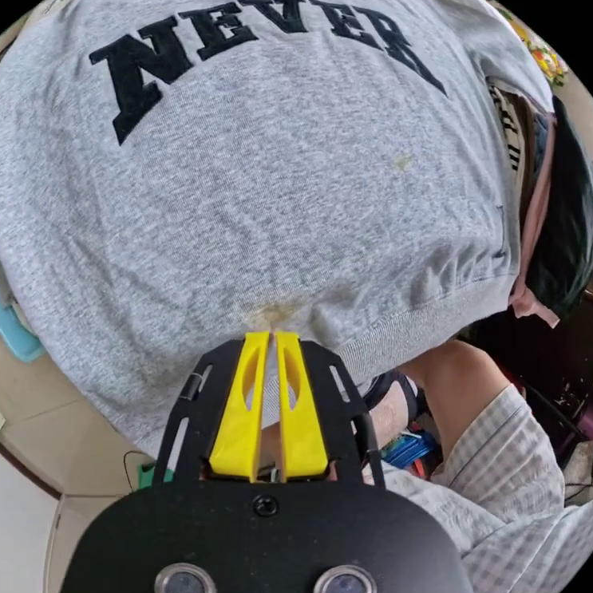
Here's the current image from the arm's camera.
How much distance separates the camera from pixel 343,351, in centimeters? 16.4 cm
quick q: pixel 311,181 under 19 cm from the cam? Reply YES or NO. YES
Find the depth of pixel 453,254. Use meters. 0.177 m
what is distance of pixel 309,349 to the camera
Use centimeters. 10.6 cm
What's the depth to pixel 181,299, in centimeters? 12.7 cm
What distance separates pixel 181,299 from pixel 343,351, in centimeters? 12.0 cm
